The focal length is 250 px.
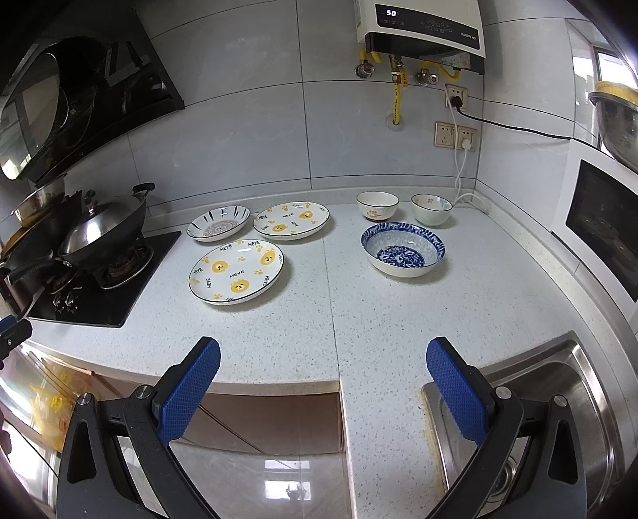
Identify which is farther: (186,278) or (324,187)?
(324,187)

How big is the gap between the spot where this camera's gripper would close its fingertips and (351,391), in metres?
0.187

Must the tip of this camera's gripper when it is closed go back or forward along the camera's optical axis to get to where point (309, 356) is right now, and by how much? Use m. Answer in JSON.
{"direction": "forward", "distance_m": 0.188}

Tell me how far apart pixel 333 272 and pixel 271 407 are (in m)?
0.267

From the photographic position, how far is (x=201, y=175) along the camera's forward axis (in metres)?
0.631

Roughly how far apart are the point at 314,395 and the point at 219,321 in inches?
7.63

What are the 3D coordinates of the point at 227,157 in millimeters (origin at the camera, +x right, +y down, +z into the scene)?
(-265, -315, 612)

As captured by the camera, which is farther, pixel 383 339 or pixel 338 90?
pixel 338 90

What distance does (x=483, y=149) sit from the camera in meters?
0.597

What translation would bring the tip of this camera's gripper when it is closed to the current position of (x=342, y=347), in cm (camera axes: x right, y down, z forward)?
(3.0, 7.2, 19.7)

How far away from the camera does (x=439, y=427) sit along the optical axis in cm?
20.9

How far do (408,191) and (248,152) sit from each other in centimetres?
49.6

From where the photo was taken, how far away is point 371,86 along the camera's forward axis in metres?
0.514

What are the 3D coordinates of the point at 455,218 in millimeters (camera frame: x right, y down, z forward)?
(391, -142, 618)

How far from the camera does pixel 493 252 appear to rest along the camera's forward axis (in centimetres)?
48.4

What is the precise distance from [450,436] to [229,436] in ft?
1.992

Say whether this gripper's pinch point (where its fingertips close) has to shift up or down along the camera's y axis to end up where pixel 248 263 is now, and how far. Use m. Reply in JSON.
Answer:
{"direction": "up", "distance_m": 0.047}

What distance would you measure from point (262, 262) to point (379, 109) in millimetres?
513

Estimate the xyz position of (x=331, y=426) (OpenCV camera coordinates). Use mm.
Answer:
(24, 340, 448)

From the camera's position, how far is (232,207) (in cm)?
69.2

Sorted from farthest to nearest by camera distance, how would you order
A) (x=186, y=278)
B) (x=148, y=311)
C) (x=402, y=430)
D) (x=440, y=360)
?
(x=186, y=278), (x=148, y=311), (x=402, y=430), (x=440, y=360)

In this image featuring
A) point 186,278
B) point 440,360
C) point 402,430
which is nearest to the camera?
point 440,360

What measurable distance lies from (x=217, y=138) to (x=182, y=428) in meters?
0.701

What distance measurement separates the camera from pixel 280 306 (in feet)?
1.301

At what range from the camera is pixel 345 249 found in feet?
1.706

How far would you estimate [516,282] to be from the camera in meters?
0.395

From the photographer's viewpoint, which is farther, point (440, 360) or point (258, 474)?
point (258, 474)
